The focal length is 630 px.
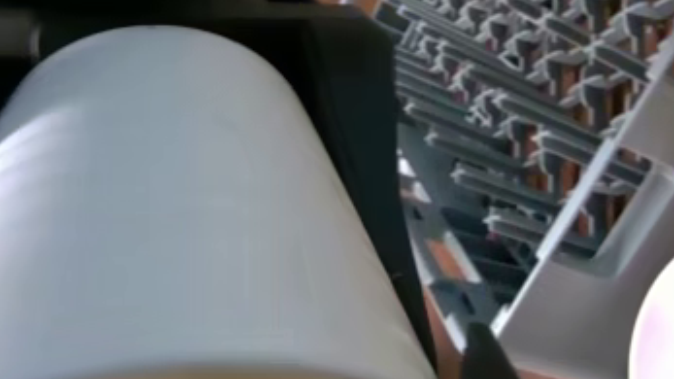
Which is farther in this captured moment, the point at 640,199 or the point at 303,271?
the point at 640,199

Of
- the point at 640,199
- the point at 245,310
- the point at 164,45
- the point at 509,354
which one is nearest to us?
the point at 245,310

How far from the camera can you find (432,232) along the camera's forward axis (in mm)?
425

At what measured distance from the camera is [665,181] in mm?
274

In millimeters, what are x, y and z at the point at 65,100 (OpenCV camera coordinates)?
(-41, -14, 102)

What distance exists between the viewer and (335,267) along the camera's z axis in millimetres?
79

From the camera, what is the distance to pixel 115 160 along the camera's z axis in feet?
0.282

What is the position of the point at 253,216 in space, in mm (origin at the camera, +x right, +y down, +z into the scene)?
(-10, 3, 80)

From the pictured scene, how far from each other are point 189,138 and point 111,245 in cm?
2.3

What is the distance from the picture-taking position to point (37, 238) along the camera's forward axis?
0.249 ft

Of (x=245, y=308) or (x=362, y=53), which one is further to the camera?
(x=362, y=53)

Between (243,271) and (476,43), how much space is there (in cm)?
52.5

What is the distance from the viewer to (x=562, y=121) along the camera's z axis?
0.410m

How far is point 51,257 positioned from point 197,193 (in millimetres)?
17

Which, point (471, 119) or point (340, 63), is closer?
point (340, 63)

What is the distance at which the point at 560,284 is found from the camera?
0.290 metres

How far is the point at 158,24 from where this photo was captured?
12.4 cm

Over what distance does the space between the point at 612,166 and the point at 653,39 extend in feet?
0.525

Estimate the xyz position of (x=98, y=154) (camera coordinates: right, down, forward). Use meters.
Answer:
(-0.031, -0.005, 0.088)

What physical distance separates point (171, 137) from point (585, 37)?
15.44 inches

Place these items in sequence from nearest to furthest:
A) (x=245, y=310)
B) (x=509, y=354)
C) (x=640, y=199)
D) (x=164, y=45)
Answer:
(x=245, y=310)
(x=164, y=45)
(x=640, y=199)
(x=509, y=354)

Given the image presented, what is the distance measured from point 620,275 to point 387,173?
22.2 cm

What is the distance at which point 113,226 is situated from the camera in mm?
75
